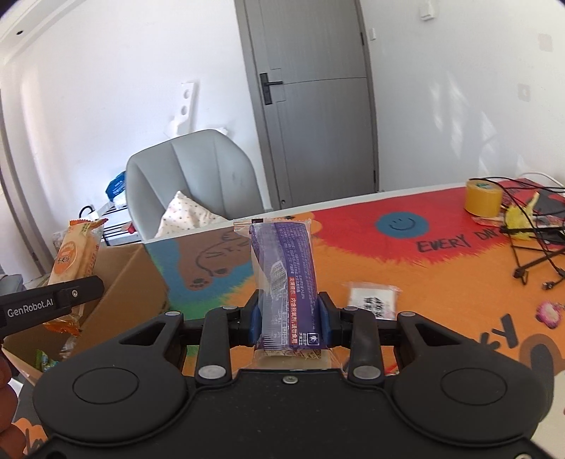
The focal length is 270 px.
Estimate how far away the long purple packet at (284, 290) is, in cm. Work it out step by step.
Physical span ≈ 2.7 cm
Edges: (263, 292), (316, 287)
Span in the image = √((316 - 263)² + (292 - 287)²) = 53 px
Distance = focal length · physical span / span in the image = 270 · 2.7 / 53 = 13.8 cm
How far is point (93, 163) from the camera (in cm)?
169.4
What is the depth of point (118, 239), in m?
1.986
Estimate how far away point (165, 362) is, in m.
0.056
